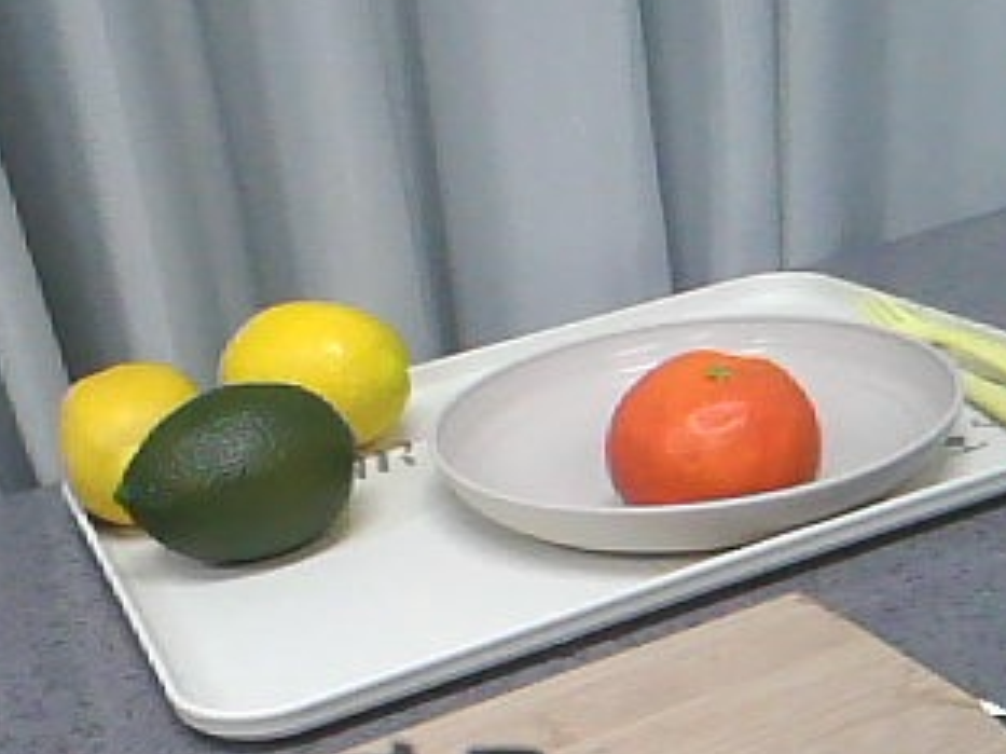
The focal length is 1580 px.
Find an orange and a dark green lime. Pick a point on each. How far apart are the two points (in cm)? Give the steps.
Orange: at (713, 425), depth ≈ 51.0 cm
Dark green lime: at (240, 477), depth ≈ 55.2 cm
Offset across the image ≈ 15.8 cm
Depth offset = 55.2 − 51.0 = 4.2 cm
Straight-line distance = √(offset across the image² + depth offset²) = √(15.8² + 4.2²) = 16.3 cm
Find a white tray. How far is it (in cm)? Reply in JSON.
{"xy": [418, 597], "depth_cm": 54.1}
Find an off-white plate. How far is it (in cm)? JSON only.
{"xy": [519, 441], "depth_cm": 65.1}
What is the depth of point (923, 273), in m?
0.793
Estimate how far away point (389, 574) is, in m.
0.560
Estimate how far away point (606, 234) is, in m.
0.788
